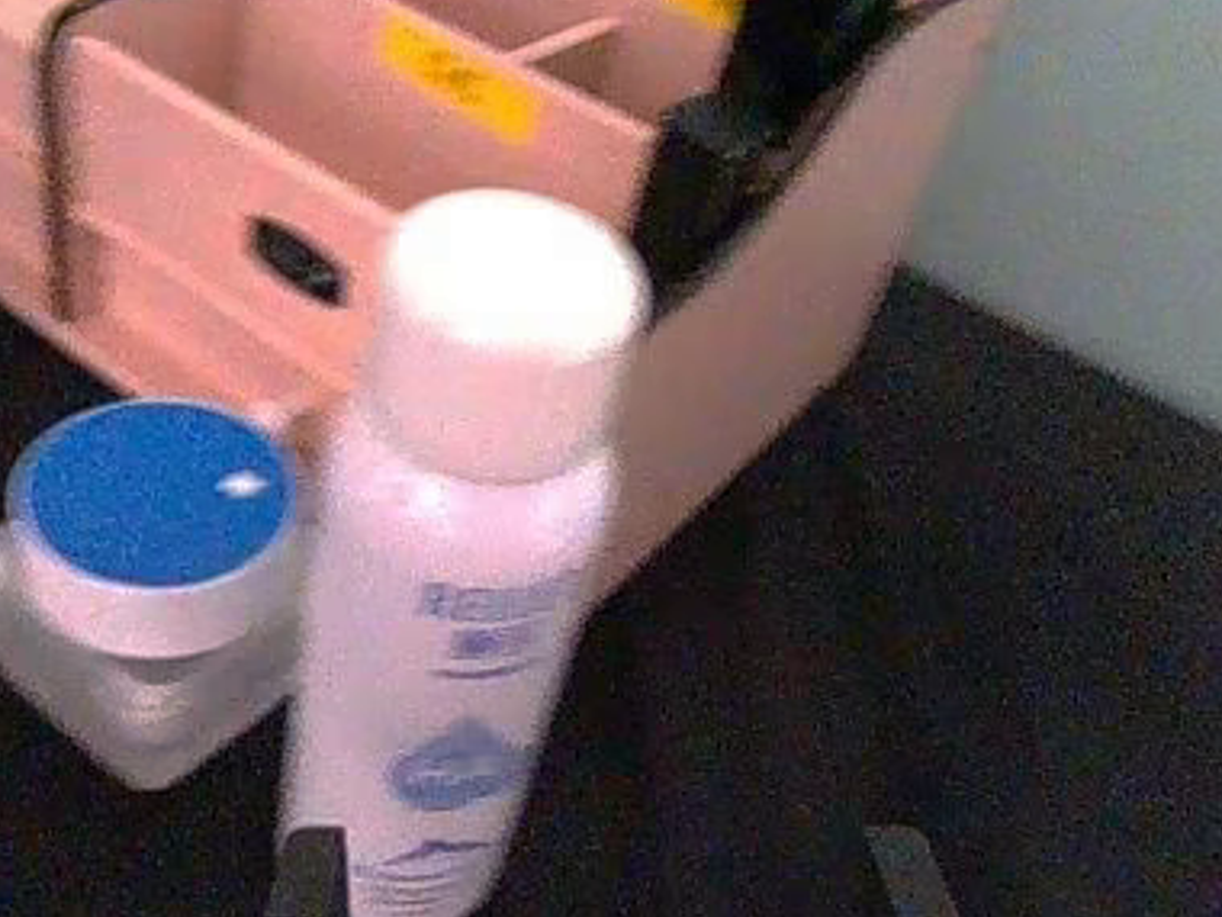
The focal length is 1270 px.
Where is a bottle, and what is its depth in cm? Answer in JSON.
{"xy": [471, 468], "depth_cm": 16.9}
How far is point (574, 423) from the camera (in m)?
0.166
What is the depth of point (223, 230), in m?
0.300
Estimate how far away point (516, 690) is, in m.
0.198
